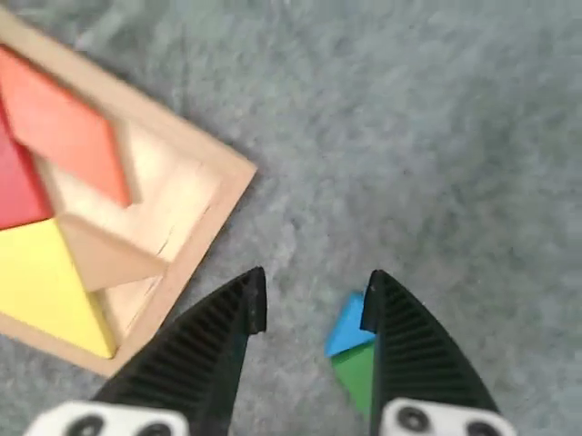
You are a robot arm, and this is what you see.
Judge whether the spot at (566, 396) lies more than 540 mm away from the camera.
1. No
2. Yes
-> 1
Out of the spot at (556, 202) and the spot at (161, 362), which one is the farther away?
1. the spot at (161, 362)
2. the spot at (556, 202)
-> 2
Measure the spot at (566, 396) to the spot at (161, 362), straight line.
1. 259 mm
2. 560 mm
3. 56 mm
4. 120 mm
-> 1
The spot at (474, 308) — depth?
1. 119 mm
2. 221 mm
-> 2
distance from the spot at (556, 202) to the spot at (474, 308)?
1. 69 mm
2. 139 mm
3. 34 mm
4. 17 mm
-> 1
Can you measure the spot at (63, 196) to the spot at (502, 324)?
1. 664 mm
2. 133 mm
3. 388 mm
4. 227 mm
-> 4
Which is closer: the spot at (63, 196), the spot at (502, 324)?
1. the spot at (63, 196)
2. the spot at (502, 324)
-> 1
What's the range from the camera to the spot at (546, 235)?
1. 215 mm
2. 122 mm
-> 1
